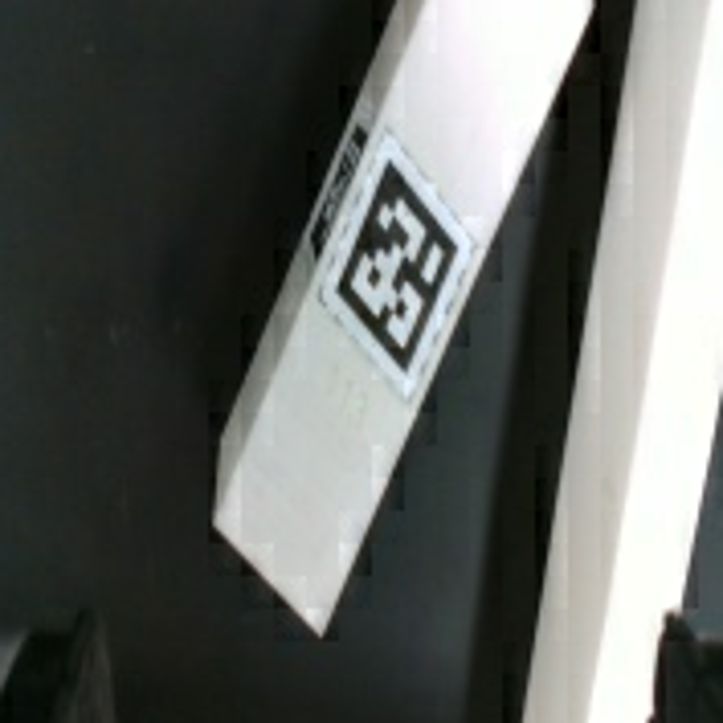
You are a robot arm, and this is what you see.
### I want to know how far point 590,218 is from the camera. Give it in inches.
7.0

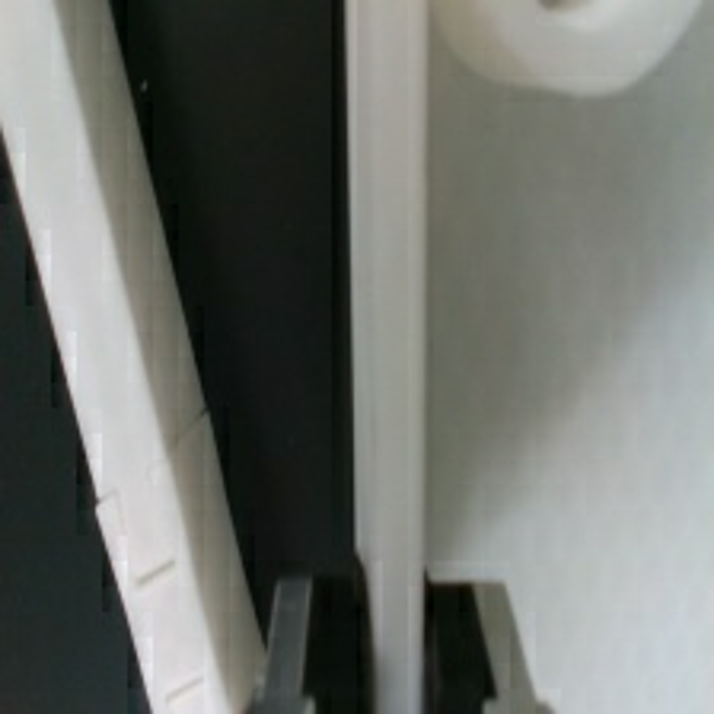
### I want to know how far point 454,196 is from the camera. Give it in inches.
3.6

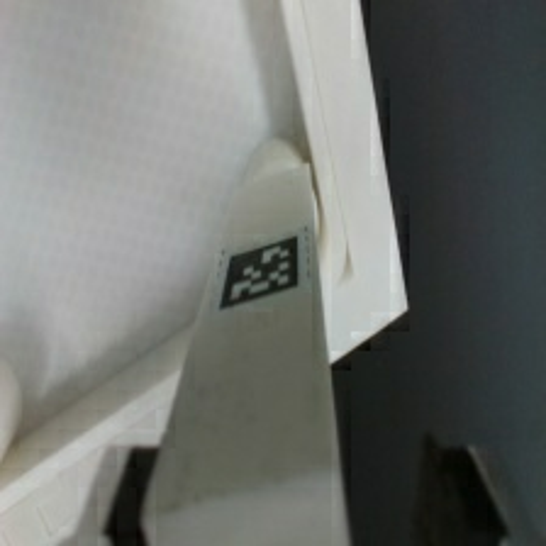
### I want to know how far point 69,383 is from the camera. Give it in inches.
8.1

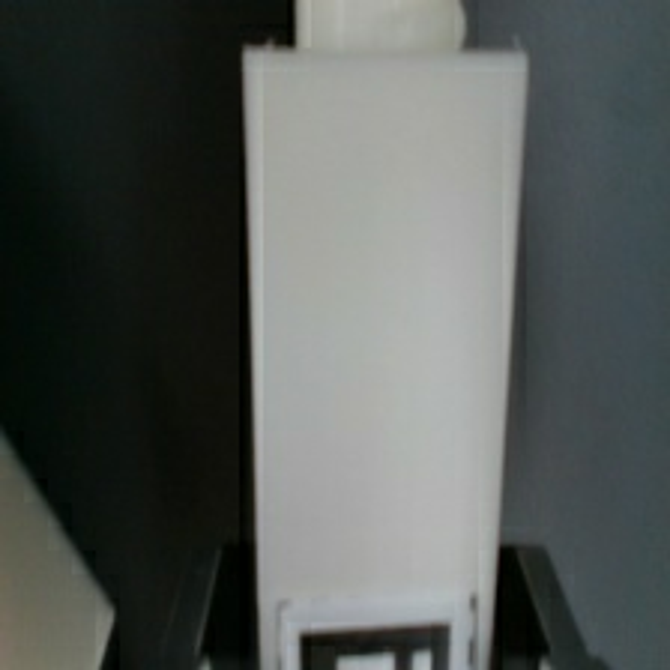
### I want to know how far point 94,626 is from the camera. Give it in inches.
4.6

